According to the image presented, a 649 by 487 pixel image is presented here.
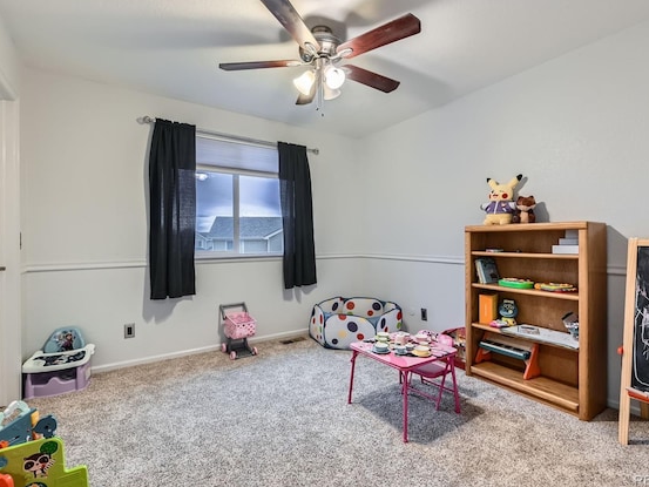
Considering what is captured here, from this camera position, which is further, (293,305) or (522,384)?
(293,305)

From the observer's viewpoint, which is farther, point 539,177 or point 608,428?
point 539,177

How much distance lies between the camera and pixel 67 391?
8.22 ft

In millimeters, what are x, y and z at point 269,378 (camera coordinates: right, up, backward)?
(-431, -1062, -2700)

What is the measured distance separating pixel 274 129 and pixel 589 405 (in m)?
3.51

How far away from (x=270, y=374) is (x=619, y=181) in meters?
2.81

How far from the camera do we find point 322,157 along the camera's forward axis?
4.04 m

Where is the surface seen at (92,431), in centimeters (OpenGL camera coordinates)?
(-132, -107, -199)

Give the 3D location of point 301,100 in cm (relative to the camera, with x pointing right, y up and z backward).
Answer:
(-17, 104, -245)

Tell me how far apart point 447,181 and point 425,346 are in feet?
5.74

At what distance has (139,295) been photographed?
10.0 feet

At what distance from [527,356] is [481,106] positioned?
2048 millimetres

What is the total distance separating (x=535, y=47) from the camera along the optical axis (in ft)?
7.33

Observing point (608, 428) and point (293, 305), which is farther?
point (293, 305)

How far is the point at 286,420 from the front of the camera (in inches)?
81.2

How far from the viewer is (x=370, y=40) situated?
5.79 feet

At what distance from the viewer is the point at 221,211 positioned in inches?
139

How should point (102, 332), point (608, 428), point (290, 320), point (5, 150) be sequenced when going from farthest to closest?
point (290, 320) → point (102, 332) → point (5, 150) → point (608, 428)

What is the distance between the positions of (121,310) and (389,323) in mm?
2475

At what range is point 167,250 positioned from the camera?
306 cm

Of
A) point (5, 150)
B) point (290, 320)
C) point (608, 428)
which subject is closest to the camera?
point (608, 428)

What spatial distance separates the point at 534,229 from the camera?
226 cm

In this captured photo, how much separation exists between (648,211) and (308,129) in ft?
10.2
